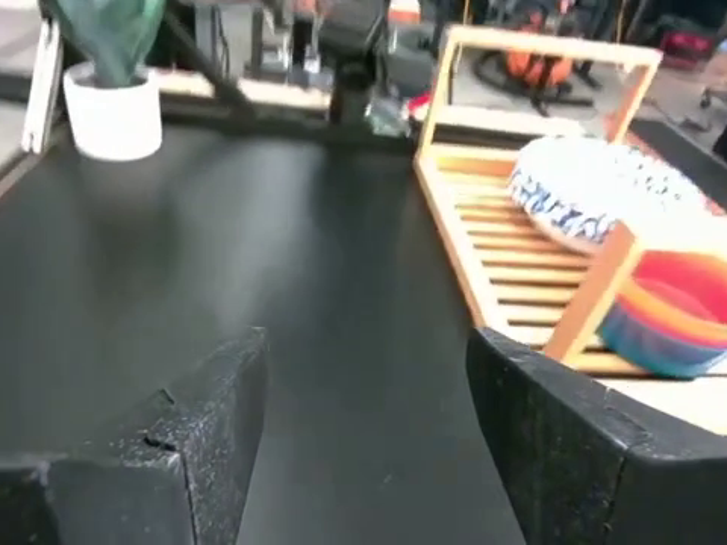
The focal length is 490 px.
Input: Find the difference in distance from the camera, the spot at pixel (712, 31) versus the spot at pixel (188, 50). Reply in plain English.
Output: Measured from the camera, the spot at pixel (712, 31) sits behind the spot at pixel (188, 50) by 158.8 in.
Input: In terms of depth, which comes first from the camera: the spot at pixel (238, 197) or the spot at pixel (676, 127)? Reply in plain English.
Output: Comparing the spot at pixel (238, 197) with the spot at pixel (676, 127), the nearer to the camera is the spot at pixel (238, 197).
Input: Looking at this photo, what's the depth of the spot at pixel (256, 286)? Reply in plain English.
Output: The camera's distance to the spot at pixel (256, 286) comes out to 16.6 in.
Input: Checking: how far is the spot at pixel (3, 503) from my camera right now? Reply in plain English.
Output: Looking through the camera, the spot at pixel (3, 503) is about 1.3 in away.
